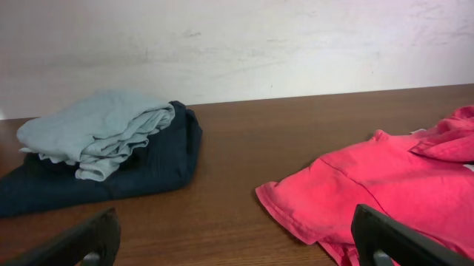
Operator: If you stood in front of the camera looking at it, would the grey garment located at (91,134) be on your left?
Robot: no
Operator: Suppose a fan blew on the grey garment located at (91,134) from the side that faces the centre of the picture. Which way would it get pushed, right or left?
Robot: left
